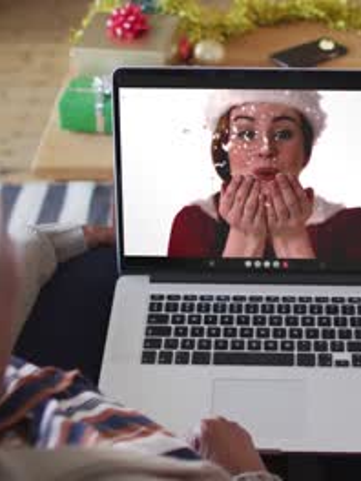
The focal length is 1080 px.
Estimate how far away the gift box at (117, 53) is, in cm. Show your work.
Endpoints: (70, 48), (176, 46)
True size ≈ 15.4 cm
Size in the image = √((176 − 70)² + (48 − 46)²) = 106 px
Depth = focal length × true size ÷ size in the image = 1080 × 15.4 ÷ 106 = 156.9 cm
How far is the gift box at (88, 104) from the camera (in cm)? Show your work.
Endpoints: (84, 75), (84, 133)
True size ≈ 8.0 cm
Size in the image = 133 − 75 = 58 px
Depth = focal length × true size ÷ size in the image = 1080 × 8.0 ÷ 58 = 149.0 cm
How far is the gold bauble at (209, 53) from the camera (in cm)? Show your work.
Endpoints: (193, 51), (225, 51)
True size ≈ 5.0 cm
Size in the image = 225 − 193 = 32 px
Depth = focal length × true size ÷ size in the image = 1080 × 5.0 ÷ 32 = 168.8 cm
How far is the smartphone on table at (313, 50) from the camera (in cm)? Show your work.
Endpoints: (275, 65), (343, 44)
True size ≈ 11.3 cm
Size in the image = √((343 − 275)² + (65 − 44)²) = 71 px
Depth = focal length × true size ÷ size in the image = 1080 × 11.3 ÷ 71 = 171.9 cm
